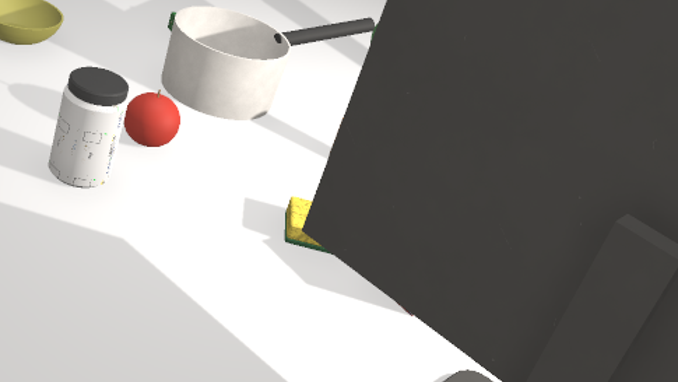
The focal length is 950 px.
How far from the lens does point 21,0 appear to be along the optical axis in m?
1.342

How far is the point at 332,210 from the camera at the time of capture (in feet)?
3.116

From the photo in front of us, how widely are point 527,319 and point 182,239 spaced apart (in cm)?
38.7

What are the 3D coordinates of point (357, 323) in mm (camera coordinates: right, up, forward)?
(18, -139, 1009)

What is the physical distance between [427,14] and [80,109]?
0.393 m

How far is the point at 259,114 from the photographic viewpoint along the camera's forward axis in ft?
4.387

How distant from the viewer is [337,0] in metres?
1.898

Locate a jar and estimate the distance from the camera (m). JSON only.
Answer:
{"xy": [88, 126], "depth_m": 1.005}

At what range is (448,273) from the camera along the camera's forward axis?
0.885 metres

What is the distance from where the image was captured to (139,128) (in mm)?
1137

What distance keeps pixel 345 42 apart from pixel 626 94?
39.48 inches

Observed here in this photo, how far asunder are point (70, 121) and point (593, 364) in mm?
580

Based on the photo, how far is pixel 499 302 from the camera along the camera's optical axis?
85.9 cm

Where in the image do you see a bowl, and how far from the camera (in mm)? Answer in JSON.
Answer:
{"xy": [17, 16], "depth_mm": 1340}

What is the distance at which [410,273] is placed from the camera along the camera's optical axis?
2.986 ft

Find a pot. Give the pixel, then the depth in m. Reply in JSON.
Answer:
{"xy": [229, 76], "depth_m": 1.270}

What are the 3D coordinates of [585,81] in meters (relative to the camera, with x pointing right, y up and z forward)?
(0.194, 0.087, 0.766)
